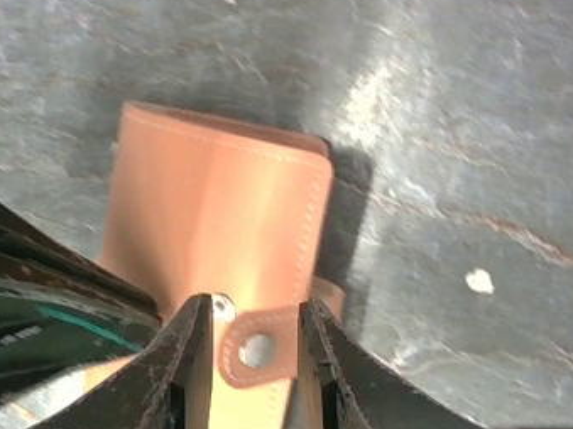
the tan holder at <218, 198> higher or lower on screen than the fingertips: higher
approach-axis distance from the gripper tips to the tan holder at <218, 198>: 5 centimeters
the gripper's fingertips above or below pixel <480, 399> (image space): above
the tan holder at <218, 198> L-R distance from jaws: 1 centimeter to the left
